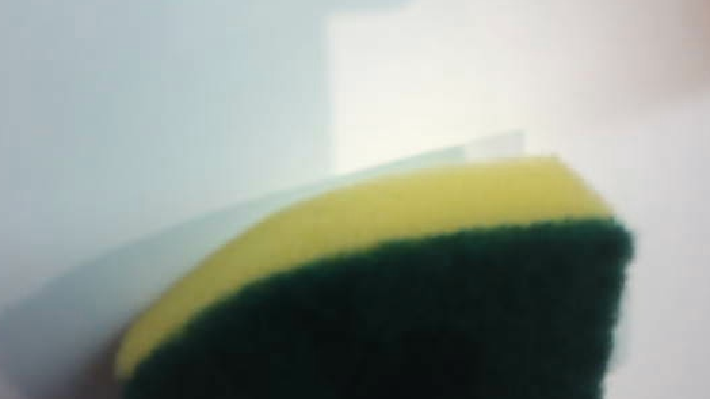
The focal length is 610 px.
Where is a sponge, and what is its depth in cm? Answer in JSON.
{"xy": [432, 308], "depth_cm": 8.1}
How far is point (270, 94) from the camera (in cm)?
9.1
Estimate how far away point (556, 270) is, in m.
0.087
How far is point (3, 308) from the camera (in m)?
0.081
